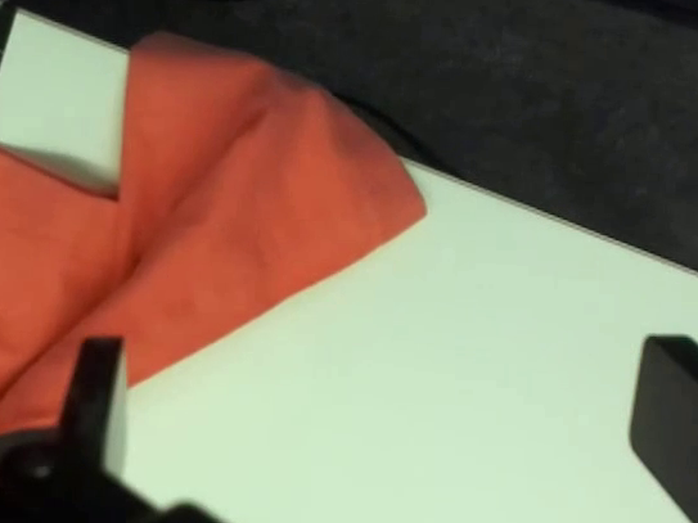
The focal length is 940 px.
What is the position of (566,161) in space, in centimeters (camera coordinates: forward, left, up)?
(104.4, -22.4, 10.6)

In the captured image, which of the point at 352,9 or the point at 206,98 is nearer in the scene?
the point at 206,98

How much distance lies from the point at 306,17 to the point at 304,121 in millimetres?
710

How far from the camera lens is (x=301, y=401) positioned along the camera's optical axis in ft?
1.030

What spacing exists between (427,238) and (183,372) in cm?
9.0

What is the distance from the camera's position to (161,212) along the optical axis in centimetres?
28.8

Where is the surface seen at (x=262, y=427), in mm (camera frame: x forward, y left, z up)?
(312, 29, -55)

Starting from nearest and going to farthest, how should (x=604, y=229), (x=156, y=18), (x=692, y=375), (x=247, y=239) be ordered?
(x=692, y=375), (x=247, y=239), (x=156, y=18), (x=604, y=229)

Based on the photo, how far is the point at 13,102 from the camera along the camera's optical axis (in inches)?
10.90

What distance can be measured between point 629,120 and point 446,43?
214 millimetres

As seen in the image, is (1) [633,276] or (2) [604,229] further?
(2) [604,229]

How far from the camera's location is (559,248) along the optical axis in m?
0.324

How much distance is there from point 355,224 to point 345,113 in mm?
33

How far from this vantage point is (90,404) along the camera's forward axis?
0.127 m

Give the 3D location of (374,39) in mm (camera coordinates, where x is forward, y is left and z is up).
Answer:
(972, -24, 226)

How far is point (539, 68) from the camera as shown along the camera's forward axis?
1.014 m

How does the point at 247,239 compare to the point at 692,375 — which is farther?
the point at 247,239

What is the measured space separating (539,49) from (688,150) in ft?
0.659

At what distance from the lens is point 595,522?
0.351 meters

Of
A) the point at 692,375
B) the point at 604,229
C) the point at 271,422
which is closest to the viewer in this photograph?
the point at 692,375

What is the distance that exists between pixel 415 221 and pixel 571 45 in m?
0.775

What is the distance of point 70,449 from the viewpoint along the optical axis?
0.116 metres

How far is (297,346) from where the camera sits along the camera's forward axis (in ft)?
1.013
